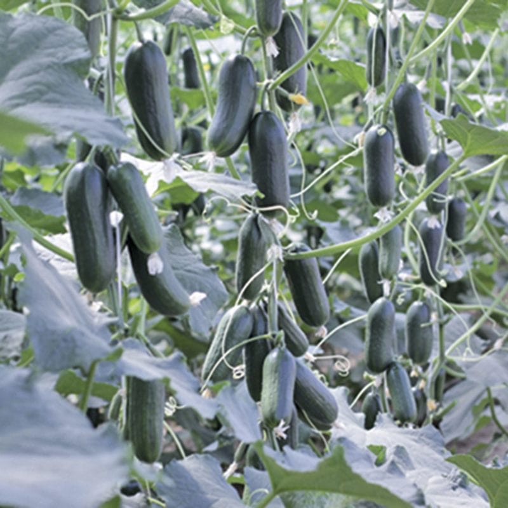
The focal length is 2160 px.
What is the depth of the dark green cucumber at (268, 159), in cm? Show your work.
Edge pixels: (264, 110), (274, 206)
True size ≈ 12.0 cm
Size in the image = √((274 − 264)² + (206 − 110)²) = 97 px
Depth = focal length × true size ÷ size in the image = 2160 × 12.0 ÷ 97 = 267.2 cm
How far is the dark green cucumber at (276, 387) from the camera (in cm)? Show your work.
Edge pixels: (278, 347), (272, 428)
True size ≈ 9.9 cm
Size in the image = √((278 − 272)² + (428 − 347)²) = 81 px
Depth = focal length × true size ÷ size in the image = 2160 × 9.9 ÷ 81 = 264.0 cm
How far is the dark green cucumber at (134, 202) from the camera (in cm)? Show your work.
Edge pixels: (118, 163), (154, 253)
True size ≈ 11.3 cm
Size in the image = √((154 − 118)² + (253 − 163)²) = 97 px
Depth = focal length × true size ÷ size in the image = 2160 × 11.3 ÷ 97 = 251.6 cm
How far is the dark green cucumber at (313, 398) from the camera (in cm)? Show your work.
Edge pixels: (296, 360), (328, 429)
True size ≈ 9.5 cm
Size in the image = √((328 − 296)² + (429 − 360)²) = 76 px
Depth = focal length × true size ÷ size in the image = 2160 × 9.5 ÷ 76 = 270.0 cm
